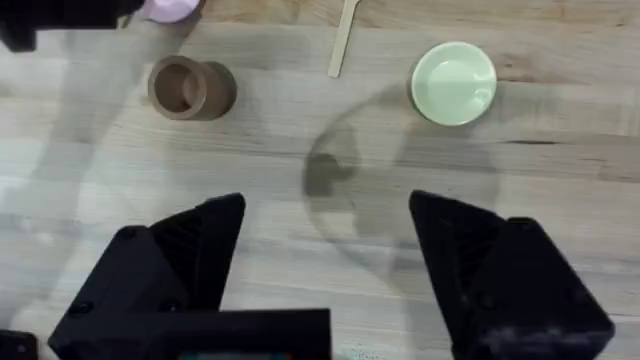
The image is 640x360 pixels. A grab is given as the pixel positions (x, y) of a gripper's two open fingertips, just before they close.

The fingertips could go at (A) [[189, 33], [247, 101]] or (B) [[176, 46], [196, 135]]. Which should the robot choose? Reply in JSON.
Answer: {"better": "B", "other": "slips"}

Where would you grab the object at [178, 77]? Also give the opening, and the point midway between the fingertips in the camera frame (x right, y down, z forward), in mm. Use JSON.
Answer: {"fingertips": [[188, 130], [199, 49]], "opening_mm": 79, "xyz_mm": [-129, -83, 362]}

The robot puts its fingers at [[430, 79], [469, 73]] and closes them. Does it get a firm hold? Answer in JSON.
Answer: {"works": false, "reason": "too_narrow"}

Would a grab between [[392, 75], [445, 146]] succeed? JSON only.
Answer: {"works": false, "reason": "slips"}

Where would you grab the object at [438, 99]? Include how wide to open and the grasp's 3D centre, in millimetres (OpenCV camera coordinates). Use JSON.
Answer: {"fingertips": [[433, 42], [465, 127]], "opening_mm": 90, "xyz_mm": [124, -88, 362]}

